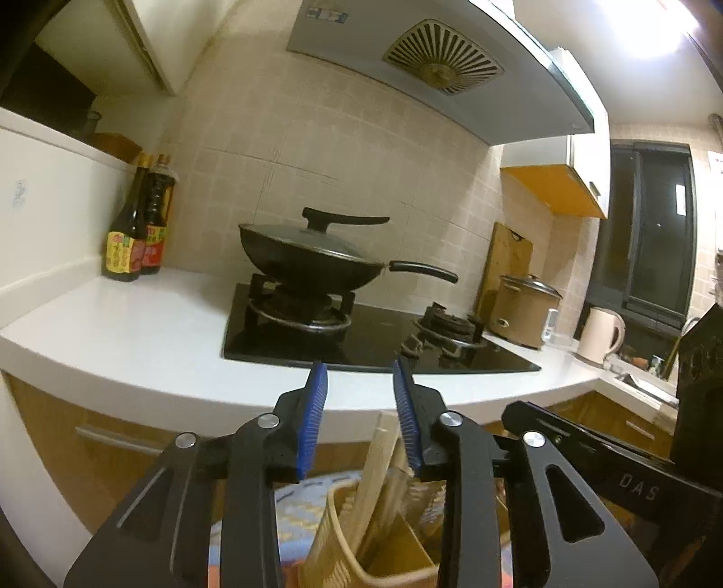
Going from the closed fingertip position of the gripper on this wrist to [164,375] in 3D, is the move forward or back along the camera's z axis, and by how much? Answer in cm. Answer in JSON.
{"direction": "forward", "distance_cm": 9.8}

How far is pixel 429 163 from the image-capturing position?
0.90m

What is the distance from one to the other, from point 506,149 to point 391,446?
51.79 inches

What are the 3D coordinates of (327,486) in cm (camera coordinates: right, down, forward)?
(-4.2, 23.2, 28.7)

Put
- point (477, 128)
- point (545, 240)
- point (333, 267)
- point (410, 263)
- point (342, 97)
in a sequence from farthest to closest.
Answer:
point (545, 240)
point (477, 128)
point (342, 97)
point (410, 263)
point (333, 267)

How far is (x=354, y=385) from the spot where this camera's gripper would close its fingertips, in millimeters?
227

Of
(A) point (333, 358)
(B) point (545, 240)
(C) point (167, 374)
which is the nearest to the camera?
(C) point (167, 374)

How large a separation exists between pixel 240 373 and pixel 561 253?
1574mm

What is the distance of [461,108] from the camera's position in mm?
784

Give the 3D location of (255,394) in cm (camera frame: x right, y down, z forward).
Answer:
(-11.0, 9.7, 26.0)

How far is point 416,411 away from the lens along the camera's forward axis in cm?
8.4

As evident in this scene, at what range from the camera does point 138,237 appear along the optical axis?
434 millimetres

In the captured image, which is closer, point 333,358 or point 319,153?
point 333,358

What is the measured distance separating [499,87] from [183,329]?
3.268 feet

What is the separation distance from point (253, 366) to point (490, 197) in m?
1.13

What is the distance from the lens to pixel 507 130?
0.80 metres

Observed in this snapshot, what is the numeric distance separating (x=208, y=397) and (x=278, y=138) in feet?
2.46

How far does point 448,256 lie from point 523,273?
0.49 m

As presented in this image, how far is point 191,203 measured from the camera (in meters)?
0.65

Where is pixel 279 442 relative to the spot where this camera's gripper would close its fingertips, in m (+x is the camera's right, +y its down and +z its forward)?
(-0.022, 0.005, -0.063)

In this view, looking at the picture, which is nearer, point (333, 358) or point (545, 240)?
point (333, 358)

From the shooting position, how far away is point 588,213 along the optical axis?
3.311 ft

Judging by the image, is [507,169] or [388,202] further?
[507,169]

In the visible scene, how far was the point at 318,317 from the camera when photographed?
540 millimetres

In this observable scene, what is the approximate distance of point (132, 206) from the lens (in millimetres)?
412

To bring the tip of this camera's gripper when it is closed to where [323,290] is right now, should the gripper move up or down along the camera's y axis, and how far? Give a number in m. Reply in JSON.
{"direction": "up", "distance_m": 0.054}

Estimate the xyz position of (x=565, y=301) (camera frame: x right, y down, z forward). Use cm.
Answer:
(106.7, 0.4, 116.7)
